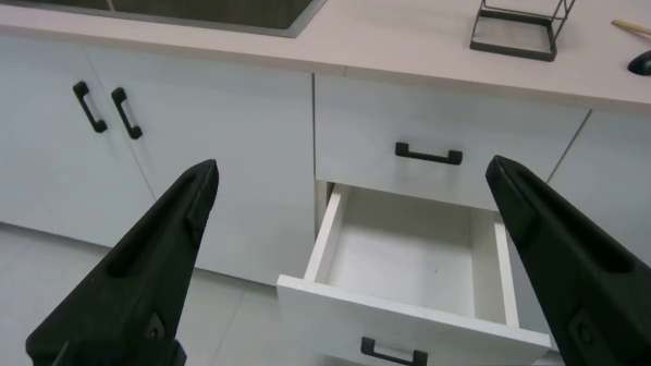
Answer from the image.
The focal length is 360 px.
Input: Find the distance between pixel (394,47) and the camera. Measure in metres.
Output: Around 0.530 m
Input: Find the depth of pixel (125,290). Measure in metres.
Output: Around 0.074 m
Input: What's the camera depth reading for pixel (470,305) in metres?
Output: Around 0.669 m
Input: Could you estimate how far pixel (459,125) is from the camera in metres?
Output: Around 0.517 m
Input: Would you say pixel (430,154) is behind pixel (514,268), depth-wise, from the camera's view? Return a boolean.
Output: False
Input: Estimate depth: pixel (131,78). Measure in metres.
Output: Around 0.607 m
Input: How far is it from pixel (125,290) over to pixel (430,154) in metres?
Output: Around 0.535 m
